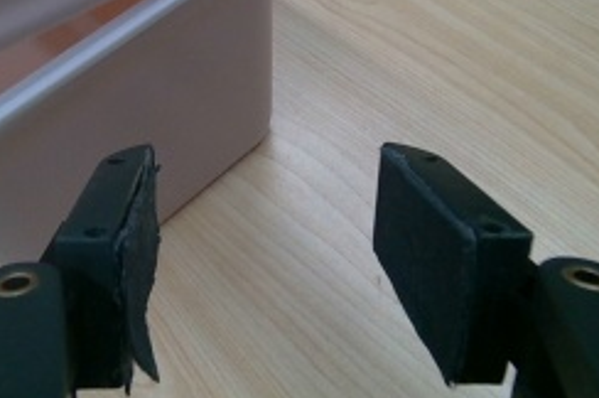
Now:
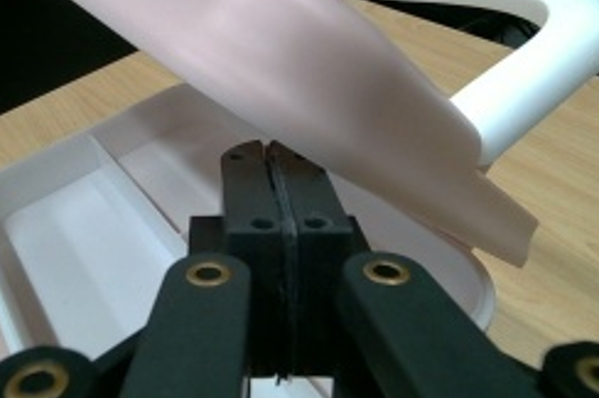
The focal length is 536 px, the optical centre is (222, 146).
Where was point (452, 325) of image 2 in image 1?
on the gripper
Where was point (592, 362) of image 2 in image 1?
on the gripper
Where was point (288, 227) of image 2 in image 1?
on the gripper
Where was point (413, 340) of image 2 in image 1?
on the gripper
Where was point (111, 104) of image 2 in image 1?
out of view
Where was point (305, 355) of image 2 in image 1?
on the gripper
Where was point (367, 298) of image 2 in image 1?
on the gripper
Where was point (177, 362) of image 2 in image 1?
on the gripper
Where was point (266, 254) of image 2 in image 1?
on the gripper
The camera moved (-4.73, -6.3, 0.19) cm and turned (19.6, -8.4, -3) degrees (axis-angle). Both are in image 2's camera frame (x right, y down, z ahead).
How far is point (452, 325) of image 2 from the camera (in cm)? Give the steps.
Match in image 1: it moves with the camera, so can't triangulate
Depth ~ 5.9 cm
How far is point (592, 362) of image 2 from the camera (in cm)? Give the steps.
Match in image 1: it moves with the camera, so can't triangulate
Depth ~ 5.3 cm
